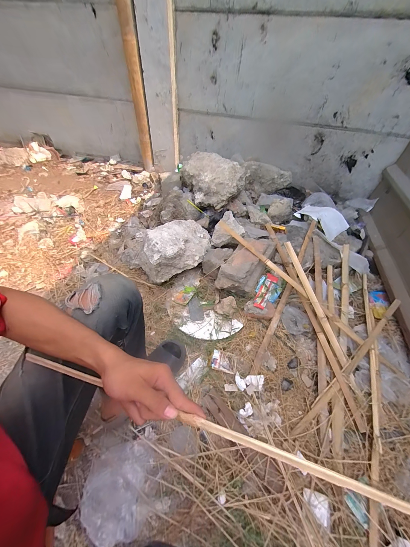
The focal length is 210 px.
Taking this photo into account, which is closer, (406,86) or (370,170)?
(406,86)

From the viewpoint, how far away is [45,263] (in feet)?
3.29

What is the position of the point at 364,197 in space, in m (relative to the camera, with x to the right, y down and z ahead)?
(1.006, -0.482, 1.311)

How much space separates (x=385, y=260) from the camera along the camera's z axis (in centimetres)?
99.1

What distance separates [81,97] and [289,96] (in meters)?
1.23

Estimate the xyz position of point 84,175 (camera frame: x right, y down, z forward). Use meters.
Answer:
(-0.860, -0.706, 1.459)

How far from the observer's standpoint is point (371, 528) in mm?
530

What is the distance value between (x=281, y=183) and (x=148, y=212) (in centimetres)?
88.0

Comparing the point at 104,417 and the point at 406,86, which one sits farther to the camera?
the point at 406,86

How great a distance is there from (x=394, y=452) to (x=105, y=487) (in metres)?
0.82

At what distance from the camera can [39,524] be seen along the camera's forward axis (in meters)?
0.31

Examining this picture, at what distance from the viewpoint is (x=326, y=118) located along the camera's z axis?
1105mm

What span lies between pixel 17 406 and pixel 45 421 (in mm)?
56

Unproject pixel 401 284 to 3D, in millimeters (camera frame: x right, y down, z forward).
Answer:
(851, 43, 905)

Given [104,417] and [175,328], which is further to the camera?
[175,328]

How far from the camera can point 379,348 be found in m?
0.79

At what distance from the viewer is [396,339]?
82.4 cm

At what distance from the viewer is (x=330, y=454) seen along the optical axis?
62.4 centimetres

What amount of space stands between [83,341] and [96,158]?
1772mm

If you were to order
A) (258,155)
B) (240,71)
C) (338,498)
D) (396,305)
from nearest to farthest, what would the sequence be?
(338,498) < (396,305) < (240,71) < (258,155)

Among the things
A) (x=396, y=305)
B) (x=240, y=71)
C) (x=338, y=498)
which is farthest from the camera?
(x=240, y=71)

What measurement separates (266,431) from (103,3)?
6.135ft

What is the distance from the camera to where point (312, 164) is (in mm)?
1286
